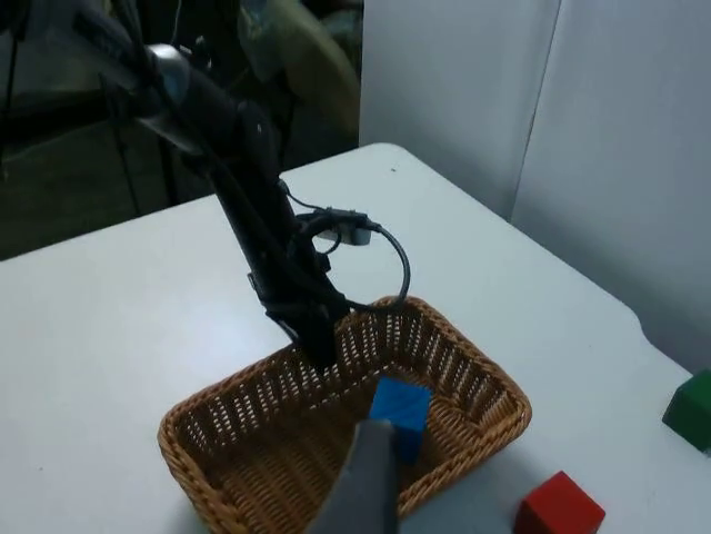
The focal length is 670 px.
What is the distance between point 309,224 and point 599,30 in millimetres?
440

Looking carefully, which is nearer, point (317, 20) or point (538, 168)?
point (538, 168)

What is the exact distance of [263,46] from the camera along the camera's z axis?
2.070 meters

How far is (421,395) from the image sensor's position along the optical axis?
62.5cm

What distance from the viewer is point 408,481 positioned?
24.67 inches

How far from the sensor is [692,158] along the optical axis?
749 mm

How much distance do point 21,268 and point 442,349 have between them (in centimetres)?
52.2

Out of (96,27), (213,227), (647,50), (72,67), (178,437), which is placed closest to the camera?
(96,27)

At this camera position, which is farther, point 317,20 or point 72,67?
point 72,67

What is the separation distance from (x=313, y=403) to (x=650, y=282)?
457mm

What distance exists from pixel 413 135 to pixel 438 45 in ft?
0.558

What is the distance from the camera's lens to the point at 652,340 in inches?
34.56

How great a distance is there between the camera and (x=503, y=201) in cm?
102.9

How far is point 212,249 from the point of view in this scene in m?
0.878

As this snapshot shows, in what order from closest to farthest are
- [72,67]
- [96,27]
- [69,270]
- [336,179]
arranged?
[96,27] < [69,270] < [336,179] < [72,67]

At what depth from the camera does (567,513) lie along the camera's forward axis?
1.826 ft

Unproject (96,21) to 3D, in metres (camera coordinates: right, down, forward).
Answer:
(-0.149, -0.153, 0.394)

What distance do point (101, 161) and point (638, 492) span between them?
236.3 centimetres

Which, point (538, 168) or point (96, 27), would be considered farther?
point (538, 168)

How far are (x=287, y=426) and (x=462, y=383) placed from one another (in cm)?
18.0

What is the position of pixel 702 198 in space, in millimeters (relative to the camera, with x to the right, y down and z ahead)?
(384, -97, 754)

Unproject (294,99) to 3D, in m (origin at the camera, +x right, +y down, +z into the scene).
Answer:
(-0.204, -0.642, 2.330)

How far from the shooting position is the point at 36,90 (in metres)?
2.537
